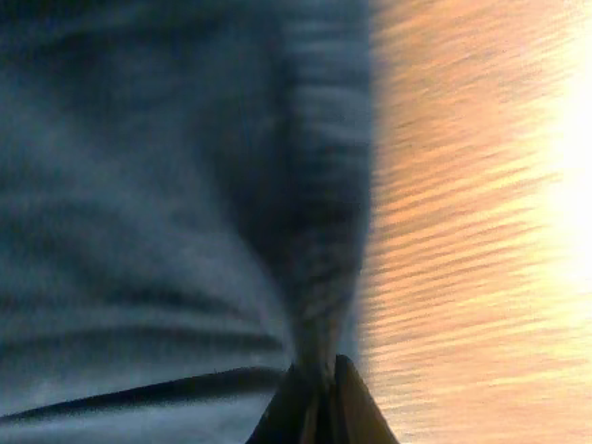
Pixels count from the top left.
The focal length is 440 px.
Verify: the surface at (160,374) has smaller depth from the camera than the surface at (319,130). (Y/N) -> N
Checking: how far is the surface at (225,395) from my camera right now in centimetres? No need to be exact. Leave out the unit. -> 12
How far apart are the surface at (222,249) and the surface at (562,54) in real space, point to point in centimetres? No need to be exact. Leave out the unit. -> 7
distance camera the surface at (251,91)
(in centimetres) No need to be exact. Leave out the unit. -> 8
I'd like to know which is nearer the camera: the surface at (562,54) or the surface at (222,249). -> surface at (562,54)
